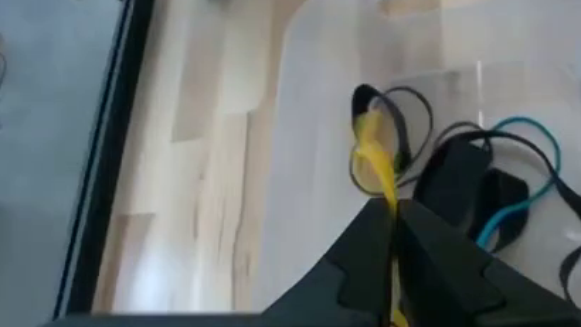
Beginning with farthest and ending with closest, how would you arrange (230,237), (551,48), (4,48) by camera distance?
(4,48) → (230,237) → (551,48)

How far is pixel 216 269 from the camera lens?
317 mm

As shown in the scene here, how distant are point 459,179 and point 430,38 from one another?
0.350ft

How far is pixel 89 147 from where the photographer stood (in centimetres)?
40.2

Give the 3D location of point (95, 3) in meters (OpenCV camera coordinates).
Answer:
(-0.894, -0.747, 2.226)

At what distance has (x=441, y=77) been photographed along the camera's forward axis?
263mm

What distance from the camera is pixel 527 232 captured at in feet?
0.701

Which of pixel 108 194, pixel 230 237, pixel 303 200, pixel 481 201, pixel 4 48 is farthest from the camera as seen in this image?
pixel 4 48

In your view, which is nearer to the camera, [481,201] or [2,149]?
[481,201]

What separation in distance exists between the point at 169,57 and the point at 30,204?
187.9 centimetres

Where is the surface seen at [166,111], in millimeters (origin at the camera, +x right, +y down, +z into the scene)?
(-100, -44, 392)

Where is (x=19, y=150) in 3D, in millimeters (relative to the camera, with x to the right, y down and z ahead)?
(-1184, -61, 2195)

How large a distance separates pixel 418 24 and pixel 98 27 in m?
2.155

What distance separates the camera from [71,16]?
7.598 feet

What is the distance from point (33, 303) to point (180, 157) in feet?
5.740

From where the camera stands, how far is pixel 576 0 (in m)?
0.229

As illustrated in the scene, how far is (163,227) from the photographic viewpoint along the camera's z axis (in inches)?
13.97

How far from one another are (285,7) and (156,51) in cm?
13.7

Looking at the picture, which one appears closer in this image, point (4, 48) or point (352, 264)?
point (352, 264)

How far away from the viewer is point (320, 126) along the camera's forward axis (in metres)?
0.302

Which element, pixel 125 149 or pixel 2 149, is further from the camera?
pixel 2 149

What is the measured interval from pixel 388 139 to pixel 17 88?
2542mm

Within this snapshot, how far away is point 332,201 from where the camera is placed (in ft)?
0.922
